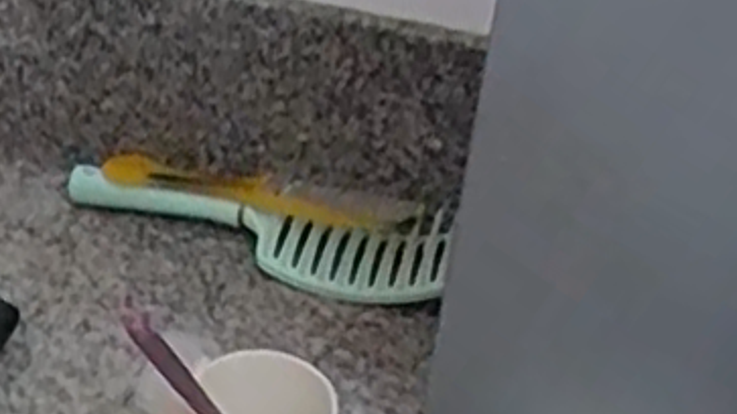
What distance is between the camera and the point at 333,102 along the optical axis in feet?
2.38

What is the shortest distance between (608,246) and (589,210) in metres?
0.02

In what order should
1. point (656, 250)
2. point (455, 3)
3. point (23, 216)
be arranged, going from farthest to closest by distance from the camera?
point (23, 216) → point (455, 3) → point (656, 250)

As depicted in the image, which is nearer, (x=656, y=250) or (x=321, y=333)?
(x=656, y=250)

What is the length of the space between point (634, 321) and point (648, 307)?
0.02 m

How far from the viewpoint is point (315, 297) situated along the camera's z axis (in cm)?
70.9

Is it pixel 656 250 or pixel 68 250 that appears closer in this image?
pixel 656 250

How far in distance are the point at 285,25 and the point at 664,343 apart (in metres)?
0.29

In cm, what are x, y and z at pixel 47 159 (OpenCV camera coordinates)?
(-21.4, -3.2, 78.1)

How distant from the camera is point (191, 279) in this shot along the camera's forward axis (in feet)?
2.34

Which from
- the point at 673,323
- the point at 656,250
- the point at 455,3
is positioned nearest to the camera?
the point at 656,250

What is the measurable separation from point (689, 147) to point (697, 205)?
45mm

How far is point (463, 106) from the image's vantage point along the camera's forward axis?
706 mm

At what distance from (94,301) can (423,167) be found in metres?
0.21

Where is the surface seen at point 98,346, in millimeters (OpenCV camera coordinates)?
(-150, 77, 649)

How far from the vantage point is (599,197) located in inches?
18.93

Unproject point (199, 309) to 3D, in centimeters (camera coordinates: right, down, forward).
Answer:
(-9.9, 6.0, 68.9)

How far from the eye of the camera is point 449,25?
68.4 centimetres

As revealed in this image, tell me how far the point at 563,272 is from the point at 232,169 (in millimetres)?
270

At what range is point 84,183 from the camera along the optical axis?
0.75 m

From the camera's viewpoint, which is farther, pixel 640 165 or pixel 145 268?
pixel 145 268

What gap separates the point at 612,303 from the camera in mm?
554

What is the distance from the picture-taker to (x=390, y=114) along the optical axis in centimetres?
72.2
